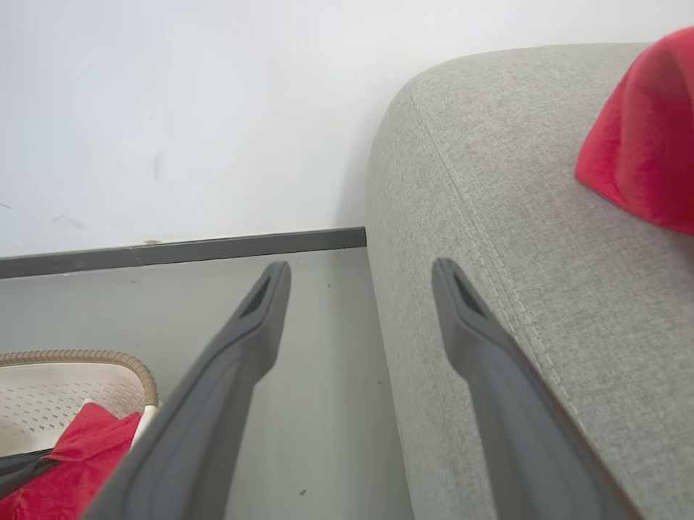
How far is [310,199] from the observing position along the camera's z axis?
520mm

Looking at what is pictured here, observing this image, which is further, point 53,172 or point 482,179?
point 53,172

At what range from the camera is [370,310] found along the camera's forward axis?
528mm

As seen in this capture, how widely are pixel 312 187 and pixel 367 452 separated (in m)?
0.341

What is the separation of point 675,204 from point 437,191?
0.112 meters

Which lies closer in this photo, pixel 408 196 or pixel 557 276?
pixel 557 276

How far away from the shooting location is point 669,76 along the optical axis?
0.326 feet

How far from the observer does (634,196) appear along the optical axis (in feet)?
0.467

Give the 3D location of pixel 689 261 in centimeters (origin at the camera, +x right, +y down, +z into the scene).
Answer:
(12.9, 0.1, 13.3)

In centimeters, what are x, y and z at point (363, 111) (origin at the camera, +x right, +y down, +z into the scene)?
(2.0, -17.6, 42.2)

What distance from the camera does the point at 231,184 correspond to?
48.9cm

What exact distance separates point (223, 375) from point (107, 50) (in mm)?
426

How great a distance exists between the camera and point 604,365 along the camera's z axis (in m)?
0.125

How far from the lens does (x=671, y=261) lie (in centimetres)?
13.5

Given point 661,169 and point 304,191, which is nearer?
point 661,169

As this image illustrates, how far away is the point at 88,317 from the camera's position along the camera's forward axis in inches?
20.83

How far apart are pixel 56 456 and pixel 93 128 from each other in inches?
13.70
